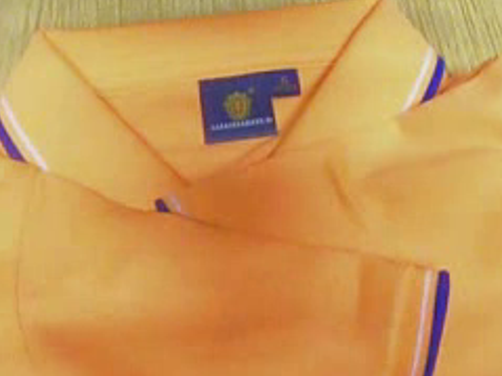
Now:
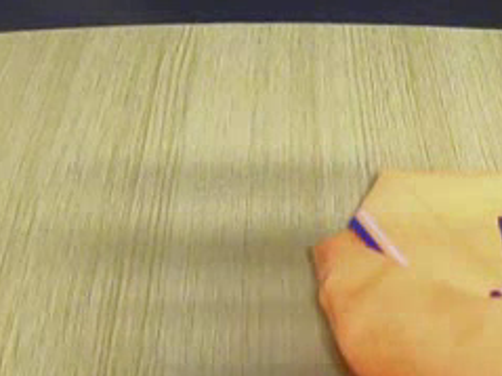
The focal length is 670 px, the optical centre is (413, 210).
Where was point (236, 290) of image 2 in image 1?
out of view
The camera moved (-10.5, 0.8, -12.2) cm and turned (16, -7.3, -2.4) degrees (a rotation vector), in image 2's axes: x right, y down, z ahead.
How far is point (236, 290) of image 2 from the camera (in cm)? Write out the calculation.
Match in image 1: out of view, so can't triangulate
Depth ≈ 34.5 cm
